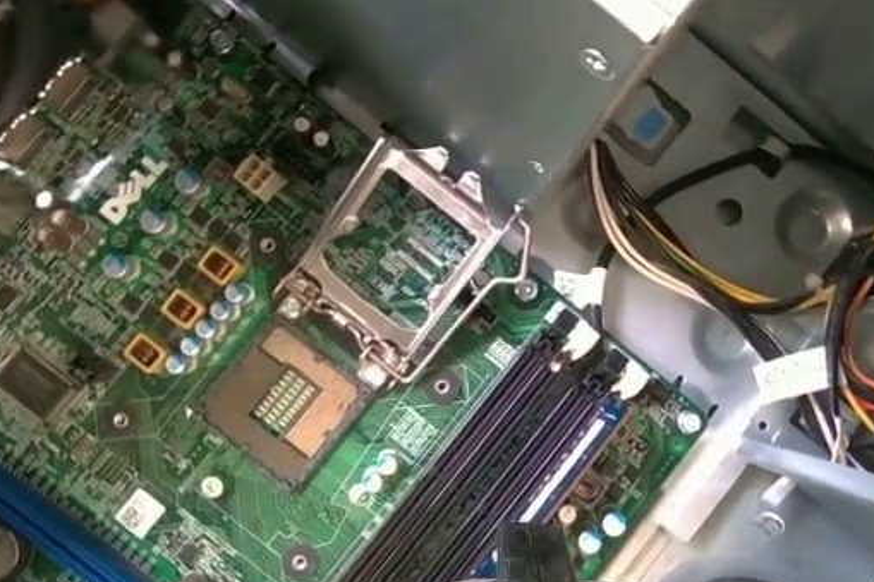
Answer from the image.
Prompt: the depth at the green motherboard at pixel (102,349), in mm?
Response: 221 mm

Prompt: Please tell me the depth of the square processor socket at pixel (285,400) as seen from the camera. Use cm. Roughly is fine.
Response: 22 cm

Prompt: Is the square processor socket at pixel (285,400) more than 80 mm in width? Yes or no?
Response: no

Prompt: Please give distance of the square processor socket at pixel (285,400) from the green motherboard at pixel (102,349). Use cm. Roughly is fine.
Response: 6 cm

